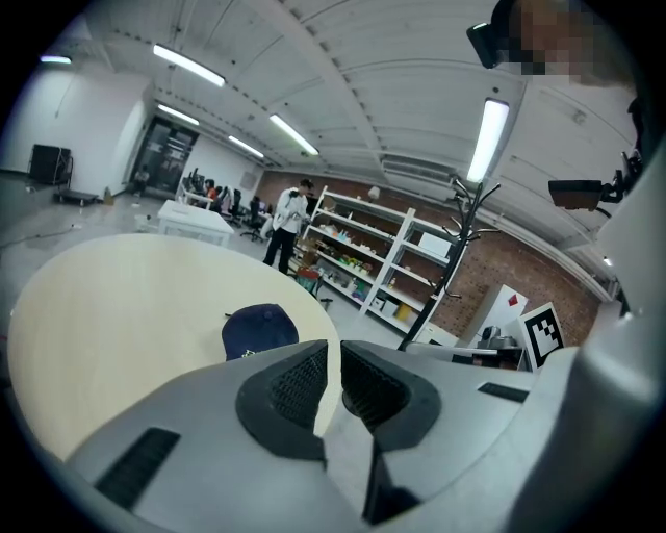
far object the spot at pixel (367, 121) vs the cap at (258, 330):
The spot at pixel (367, 121).
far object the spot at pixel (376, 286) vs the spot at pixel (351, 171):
The spot at pixel (351, 171).
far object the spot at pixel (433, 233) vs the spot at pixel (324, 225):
The spot at pixel (324, 225).
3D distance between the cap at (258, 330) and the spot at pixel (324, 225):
3.55 meters.
